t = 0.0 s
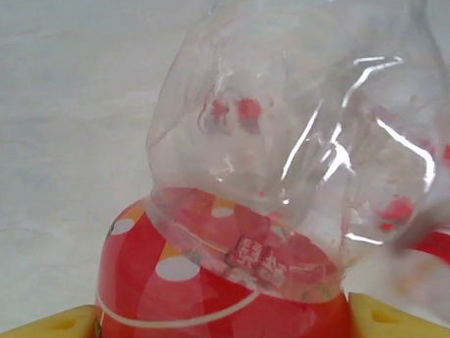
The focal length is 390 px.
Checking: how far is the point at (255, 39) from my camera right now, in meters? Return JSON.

{"result_m": 0.337}

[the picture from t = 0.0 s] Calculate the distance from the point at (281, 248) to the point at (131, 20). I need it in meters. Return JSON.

{"result_m": 0.268}

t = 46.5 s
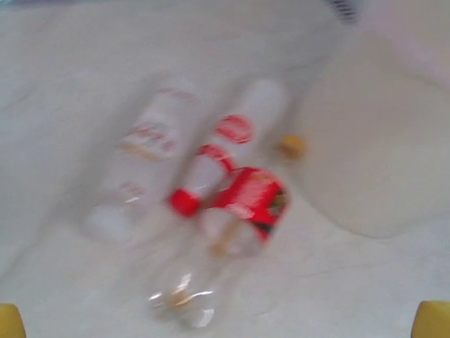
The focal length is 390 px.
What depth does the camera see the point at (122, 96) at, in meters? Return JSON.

{"result_m": 0.470}

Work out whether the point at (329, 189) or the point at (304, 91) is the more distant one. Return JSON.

{"result": "point at (304, 91)"}

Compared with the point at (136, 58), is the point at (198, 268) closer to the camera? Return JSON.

{"result": true}

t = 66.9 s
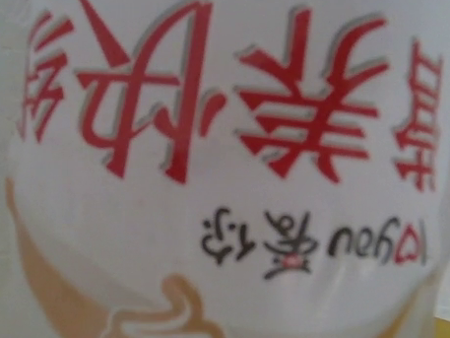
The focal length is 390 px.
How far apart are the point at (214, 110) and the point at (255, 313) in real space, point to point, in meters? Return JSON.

{"result_m": 0.028}

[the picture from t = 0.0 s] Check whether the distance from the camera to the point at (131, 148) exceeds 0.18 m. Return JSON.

{"result": true}

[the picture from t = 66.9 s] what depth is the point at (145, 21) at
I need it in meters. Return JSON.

{"result_m": 0.058}

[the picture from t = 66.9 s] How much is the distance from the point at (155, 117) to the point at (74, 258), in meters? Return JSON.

{"result_m": 0.023}

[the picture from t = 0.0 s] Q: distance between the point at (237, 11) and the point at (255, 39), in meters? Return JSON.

{"result_m": 0.028}

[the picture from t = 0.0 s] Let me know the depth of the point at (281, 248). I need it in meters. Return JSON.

{"result_m": 0.081}

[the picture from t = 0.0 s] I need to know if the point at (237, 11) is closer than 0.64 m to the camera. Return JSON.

{"result": true}

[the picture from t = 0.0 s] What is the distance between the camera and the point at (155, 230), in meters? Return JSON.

{"result_m": 0.077}

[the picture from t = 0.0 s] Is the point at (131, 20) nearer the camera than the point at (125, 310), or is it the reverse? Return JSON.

{"result": "point at (125, 310)"}

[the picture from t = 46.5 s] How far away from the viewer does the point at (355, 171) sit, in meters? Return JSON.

{"result_m": 0.407}

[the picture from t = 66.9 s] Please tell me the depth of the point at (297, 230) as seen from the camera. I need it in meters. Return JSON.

{"result_m": 0.053}

